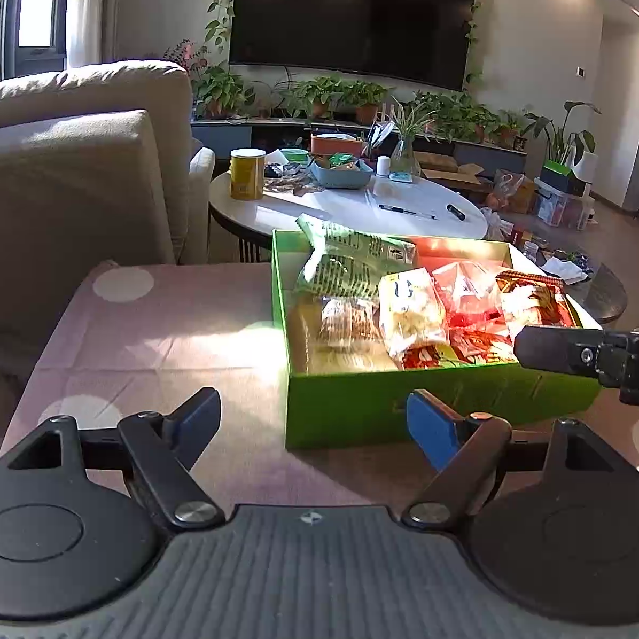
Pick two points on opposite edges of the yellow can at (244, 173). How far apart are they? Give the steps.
Real size ≈ 8.7 cm
Opposite edges: (228, 173), (264, 175)
Apparent size = √((264 - 228)² + (175 - 173)²) = 36 px
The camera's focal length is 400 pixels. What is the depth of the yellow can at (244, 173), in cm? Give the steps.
Depth = focal length × real size / apparent size = 400 × 8.7 / 36 = 96.7 cm
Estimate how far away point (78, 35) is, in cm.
149.7
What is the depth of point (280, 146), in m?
2.281
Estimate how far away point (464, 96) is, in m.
2.408
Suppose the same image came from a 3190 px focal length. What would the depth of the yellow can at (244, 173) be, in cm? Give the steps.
Depth = focal length × real size / apparent size = 3190 × 8.7 / 36 = 770.9 cm
